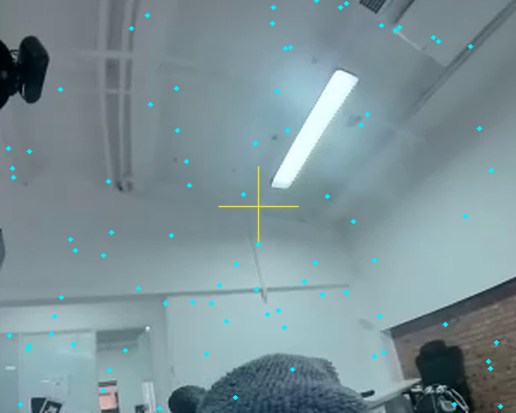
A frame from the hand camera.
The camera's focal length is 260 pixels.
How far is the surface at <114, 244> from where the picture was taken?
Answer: Roughly 2.72 m
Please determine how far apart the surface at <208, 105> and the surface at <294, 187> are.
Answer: Roughly 1.37 m
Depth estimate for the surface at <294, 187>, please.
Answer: Roughly 3.28 m
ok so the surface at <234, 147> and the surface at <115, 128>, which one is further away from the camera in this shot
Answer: The surface at <234, 147>
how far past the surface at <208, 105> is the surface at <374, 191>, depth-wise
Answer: Roughly 0.85 m
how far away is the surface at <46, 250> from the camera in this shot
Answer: Roughly 2.45 m
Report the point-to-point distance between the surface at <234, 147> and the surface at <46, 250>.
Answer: Roughly 2.34 m
